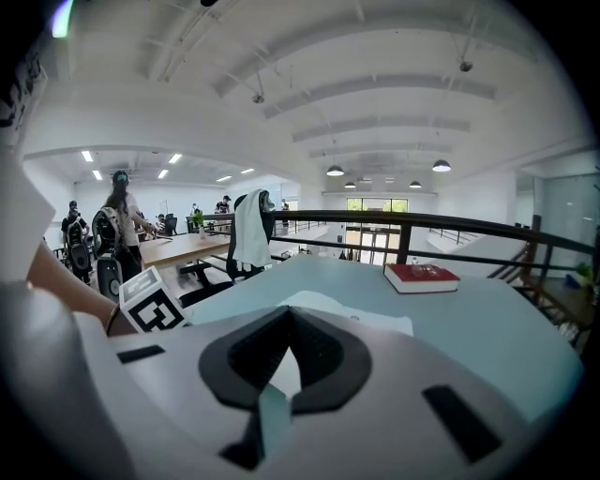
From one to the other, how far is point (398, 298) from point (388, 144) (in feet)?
18.84

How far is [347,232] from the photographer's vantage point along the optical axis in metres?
7.34

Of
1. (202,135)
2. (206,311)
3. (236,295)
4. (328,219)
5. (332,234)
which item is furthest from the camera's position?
(332,234)

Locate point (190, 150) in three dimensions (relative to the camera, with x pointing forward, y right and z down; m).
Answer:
(2.000, -1.902, -1.621)

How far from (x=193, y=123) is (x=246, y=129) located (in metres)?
1.34

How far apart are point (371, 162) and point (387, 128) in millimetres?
2068

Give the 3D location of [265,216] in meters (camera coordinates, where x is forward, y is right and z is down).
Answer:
(0.853, -0.178, -0.140)

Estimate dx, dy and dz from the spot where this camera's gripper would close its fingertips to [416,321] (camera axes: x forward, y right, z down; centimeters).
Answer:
(16.5, 32.5, 16.2)

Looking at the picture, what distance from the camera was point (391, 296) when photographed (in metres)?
0.39

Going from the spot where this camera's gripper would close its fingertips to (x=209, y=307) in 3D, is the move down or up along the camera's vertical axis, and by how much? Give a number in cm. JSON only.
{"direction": "down", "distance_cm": 16.1}

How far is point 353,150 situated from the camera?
4.50 metres

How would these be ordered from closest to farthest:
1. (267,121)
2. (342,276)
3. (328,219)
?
(342,276) → (328,219) → (267,121)

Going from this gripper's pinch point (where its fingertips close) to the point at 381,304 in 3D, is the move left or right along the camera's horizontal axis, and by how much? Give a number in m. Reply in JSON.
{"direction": "right", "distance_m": 0.267}

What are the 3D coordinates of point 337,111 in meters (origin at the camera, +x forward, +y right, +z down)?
(2.911, 1.142, -3.383)

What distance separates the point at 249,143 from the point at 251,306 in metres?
3.87

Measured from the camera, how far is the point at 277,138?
3848 mm

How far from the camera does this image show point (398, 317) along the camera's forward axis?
0.30 metres

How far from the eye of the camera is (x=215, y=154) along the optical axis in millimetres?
2426

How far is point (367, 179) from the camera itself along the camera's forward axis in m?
5.61

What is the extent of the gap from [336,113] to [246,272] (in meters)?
4.44

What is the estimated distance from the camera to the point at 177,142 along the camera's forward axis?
5.771 ft

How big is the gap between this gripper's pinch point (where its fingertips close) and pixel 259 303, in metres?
0.35

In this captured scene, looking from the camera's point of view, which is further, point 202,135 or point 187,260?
point 202,135

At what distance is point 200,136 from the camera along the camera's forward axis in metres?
2.06

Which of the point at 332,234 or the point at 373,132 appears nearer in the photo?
the point at 373,132

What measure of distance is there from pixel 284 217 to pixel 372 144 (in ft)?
17.31
